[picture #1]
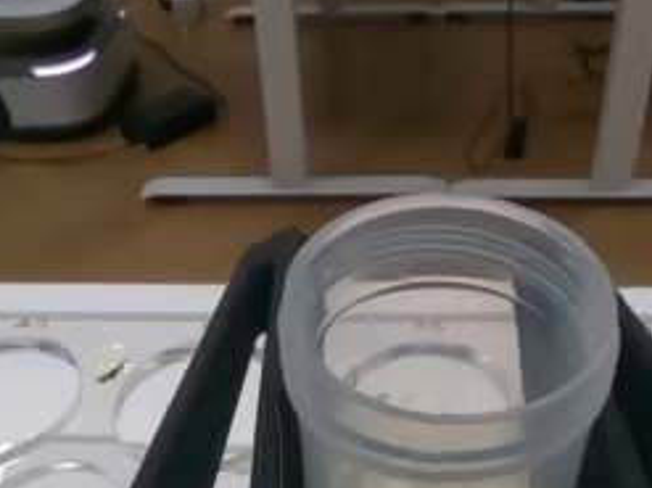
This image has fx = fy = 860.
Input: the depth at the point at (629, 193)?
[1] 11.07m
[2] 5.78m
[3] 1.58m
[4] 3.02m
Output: [3]
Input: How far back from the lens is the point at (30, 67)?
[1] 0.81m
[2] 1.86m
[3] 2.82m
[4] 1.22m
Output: [2]
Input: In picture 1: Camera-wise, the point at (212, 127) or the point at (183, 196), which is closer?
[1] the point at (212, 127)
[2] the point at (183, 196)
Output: [2]
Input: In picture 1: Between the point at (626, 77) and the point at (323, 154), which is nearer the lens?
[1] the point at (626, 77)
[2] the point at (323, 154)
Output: [1]
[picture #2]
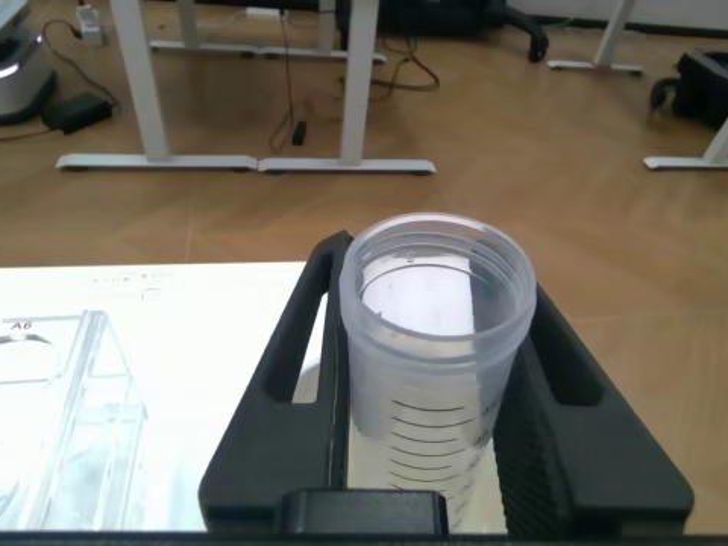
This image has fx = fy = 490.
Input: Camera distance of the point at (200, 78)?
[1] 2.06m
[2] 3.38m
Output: [1]
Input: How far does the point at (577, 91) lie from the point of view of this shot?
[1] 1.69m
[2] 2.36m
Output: [2]
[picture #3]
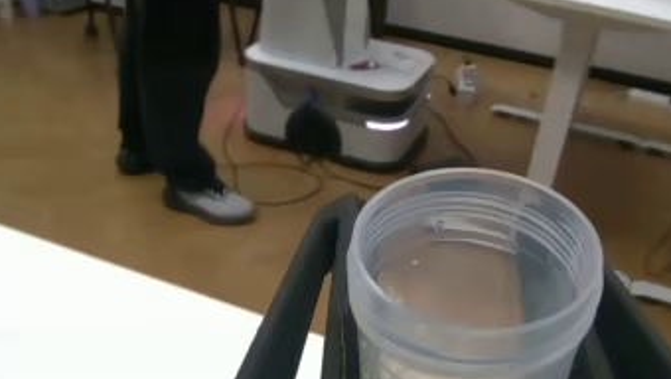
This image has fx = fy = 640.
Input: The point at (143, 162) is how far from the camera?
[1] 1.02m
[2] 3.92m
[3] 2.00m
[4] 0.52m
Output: [3]
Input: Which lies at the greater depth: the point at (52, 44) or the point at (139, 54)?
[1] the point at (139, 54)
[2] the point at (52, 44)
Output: [2]
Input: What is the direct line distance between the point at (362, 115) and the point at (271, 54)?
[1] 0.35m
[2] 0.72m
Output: [1]
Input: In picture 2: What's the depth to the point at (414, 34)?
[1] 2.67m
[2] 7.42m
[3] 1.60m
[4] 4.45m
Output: [1]
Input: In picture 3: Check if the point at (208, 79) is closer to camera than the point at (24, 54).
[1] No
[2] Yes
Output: [2]
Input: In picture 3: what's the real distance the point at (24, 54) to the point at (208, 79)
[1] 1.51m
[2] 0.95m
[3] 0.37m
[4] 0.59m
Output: [1]
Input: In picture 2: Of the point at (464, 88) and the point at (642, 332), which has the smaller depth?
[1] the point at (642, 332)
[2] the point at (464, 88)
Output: [1]
